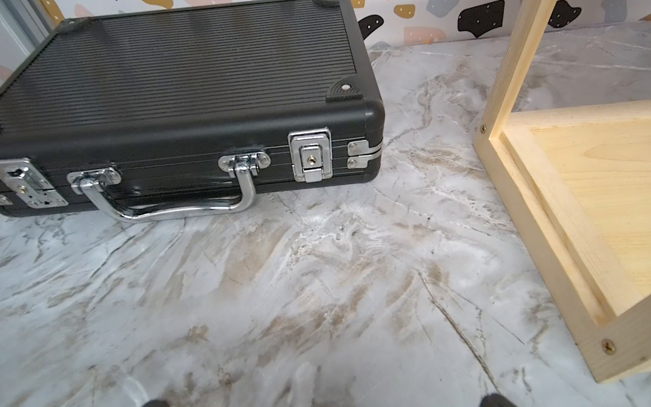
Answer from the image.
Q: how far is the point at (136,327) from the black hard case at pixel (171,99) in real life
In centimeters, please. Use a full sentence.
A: Taking depth into account, the black hard case at pixel (171,99) and the point at (136,327) are 15 cm apart.
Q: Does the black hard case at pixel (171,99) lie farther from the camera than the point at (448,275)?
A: yes
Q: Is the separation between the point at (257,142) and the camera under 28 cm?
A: yes
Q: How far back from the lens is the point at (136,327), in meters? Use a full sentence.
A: Looking through the camera, the point at (136,327) is about 0.19 m away.
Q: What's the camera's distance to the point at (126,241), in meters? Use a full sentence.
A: The distance between the lens and the point at (126,241) is 0.23 m.
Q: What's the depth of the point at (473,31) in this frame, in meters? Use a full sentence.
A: The point at (473,31) lies at roughly 0.43 m from the camera.
